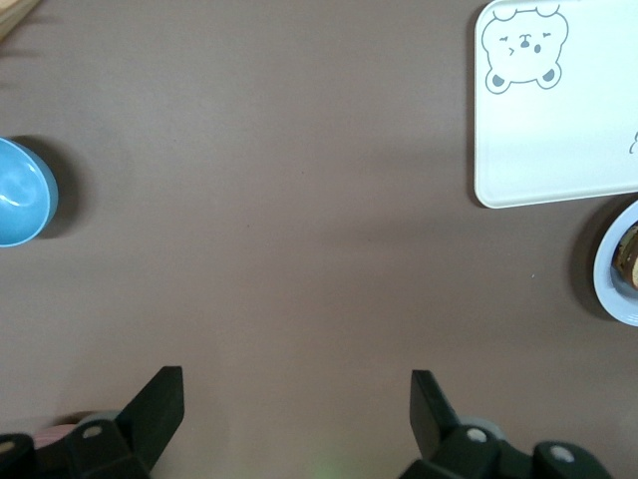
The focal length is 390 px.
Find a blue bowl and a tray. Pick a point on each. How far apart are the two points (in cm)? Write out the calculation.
Blue bowl: pixel (27, 182), depth ≈ 48.8 cm
Tray: pixel (556, 65), depth ≈ 51.1 cm
Difference across the image ≈ 70.7 cm
Depth difference = 51.1 − 48.8 = 2.3 cm
Straight-line distance = √(difference across the image² + depth difference²) = √(70.7² + 2.3²) = 70.7 cm
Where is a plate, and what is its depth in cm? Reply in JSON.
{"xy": [616, 296], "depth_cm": 58.0}
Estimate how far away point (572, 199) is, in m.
0.562
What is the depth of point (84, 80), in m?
0.476
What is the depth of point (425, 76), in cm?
50.4
